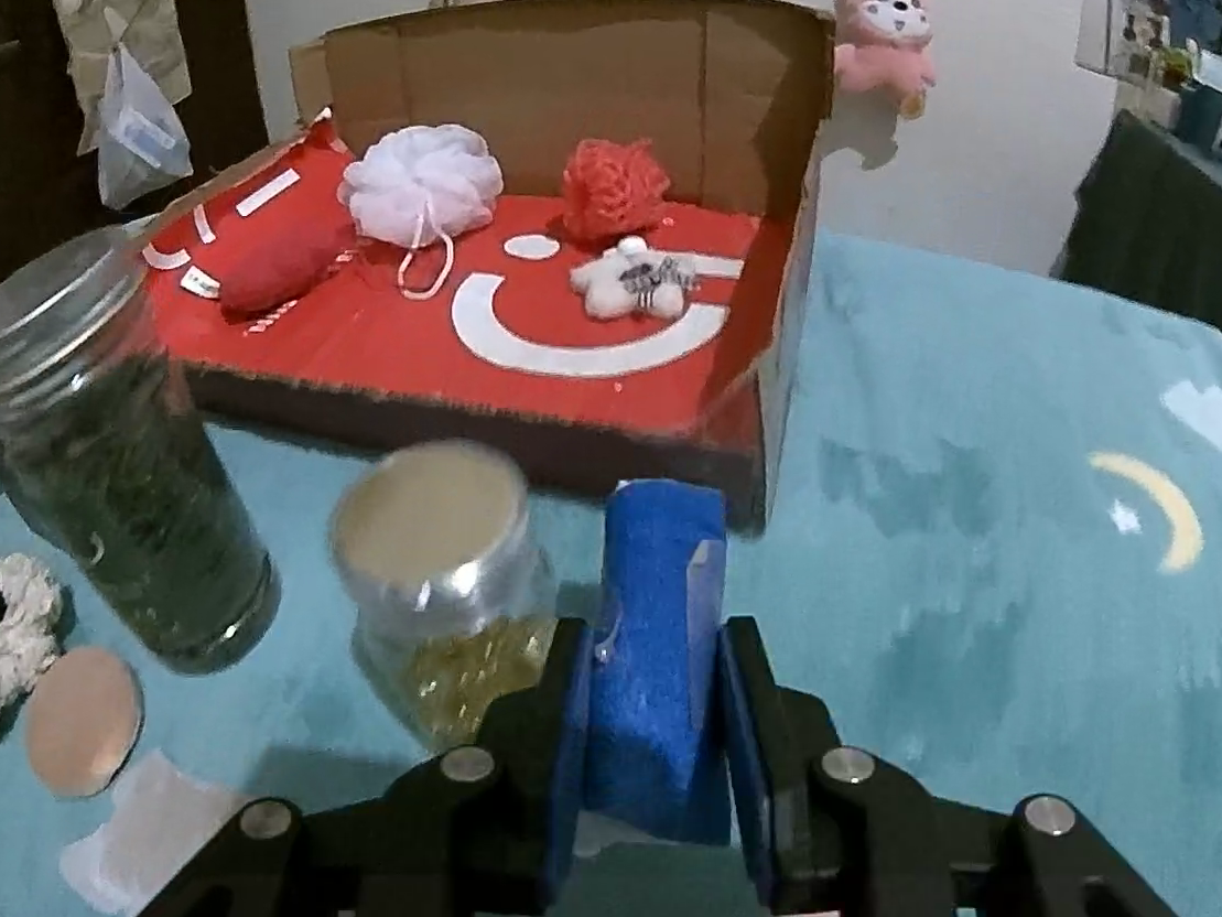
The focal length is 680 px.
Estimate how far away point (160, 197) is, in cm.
107.0
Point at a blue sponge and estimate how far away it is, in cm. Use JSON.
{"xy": [653, 759], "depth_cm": 10.4}
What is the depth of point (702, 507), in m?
0.135
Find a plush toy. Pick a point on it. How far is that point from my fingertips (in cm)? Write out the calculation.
Where the fingertips would meet: pixel (658, 653), depth ≈ 12.9 cm
Plush toy: pixel (629, 277), depth ≈ 32.0 cm
Ahead = object depth - fingertip depth = 32.0 - 12.9 = 19.1 cm
Right of the fingertips ≈ -1.2 cm
Down from the fingertips ≈ -12.9 cm
Straight-line distance = sqrt(ahead^2 + right^2 + down^2) = sqrt(19.1^2 + (-1.2)^2 + (-12.9)^2) = 23.1 cm
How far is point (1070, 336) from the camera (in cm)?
31.7
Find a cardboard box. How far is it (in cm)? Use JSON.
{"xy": [727, 83], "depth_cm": 34.6}
